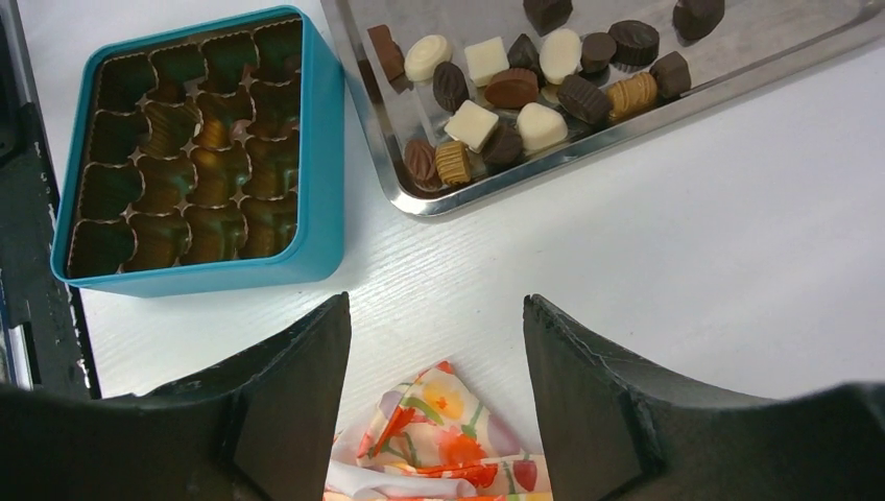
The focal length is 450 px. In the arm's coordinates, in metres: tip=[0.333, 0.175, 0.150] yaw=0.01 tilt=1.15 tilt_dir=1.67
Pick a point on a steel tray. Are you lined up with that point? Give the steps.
Steel tray: pixel (775, 37)
Spot straight below the gripper: (479, 335)
Gap right in the image ≈ 0.197 m
Gap up in the image ≈ 0.187 m
Image right, in the arm's axes = (cos(yaw), sin(yaw)) = (cos(0.01), sin(0.01)) = (1.000, 0.010)
Image up, in the arm's axes = (-sin(yaw), cos(yaw)) = (-0.010, 1.000)
Move = gap right × image right + gap up × image up = 0.197 × (1.000, 0.010) + 0.187 × (-0.010, 1.000) = (0.195, 0.189) m
Target = tip + move = (0.333, 0.175) + (0.195, 0.189) = (0.528, 0.364) m
Distance to move = √(0.195² + 0.189²) = 0.272 m
Lined up (within 0.02 m)? 0.272 ≥ 0.02, so no
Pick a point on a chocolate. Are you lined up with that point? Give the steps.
Chocolate: pixel (637, 37)
Spot straight below the gripper: (479, 335)
Gap right in the image ≈ 0.109 m
Gap up in the image ≈ 0.189 m
Image right, in the arm's axes = (cos(yaw), sin(yaw)) = (cos(0.01), sin(0.01)) = (1.000, 0.010)
Image up, in the arm's axes = (-sin(yaw), cos(yaw)) = (-0.010, 1.000)
Move = gap right × image right + gap up × image up = 0.109 × (1.000, 0.010) + 0.189 × (-0.010, 1.000) = (0.107, 0.190) m
Target = tip + move = (0.333, 0.175) + (0.107, 0.190) = (0.440, 0.365) m
Distance to move = √(0.107² + 0.190²) = 0.218 m
Lined up (within 0.02 m)? 0.218 ≥ 0.02, so no
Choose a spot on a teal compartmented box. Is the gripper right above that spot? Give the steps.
Teal compartmented box: pixel (200, 211)
Spot straight below the gripper: (479, 335)
Gap right in the image ≈ -0.181 m
Gap up in the image ≈ 0.081 m
Image right, in the arm's axes = (cos(yaw), sin(yaw)) = (cos(0.01), sin(0.01)) = (1.000, 0.010)
Image up, in the arm's axes = (-sin(yaw), cos(yaw)) = (-0.010, 1.000)
Move = gap right × image right + gap up × image up = -0.181 × (1.000, 0.010) + 0.081 × (-0.010, 1.000) = (-0.182, 0.079) m
Target = tip + move = (0.333, 0.175) + (-0.182, 0.079) = (0.151, 0.254) m
Distance to move = √((-0.182)² + 0.079²) = 0.198 m
Lined up (within 0.02 m)? 0.198 ≥ 0.02, so no
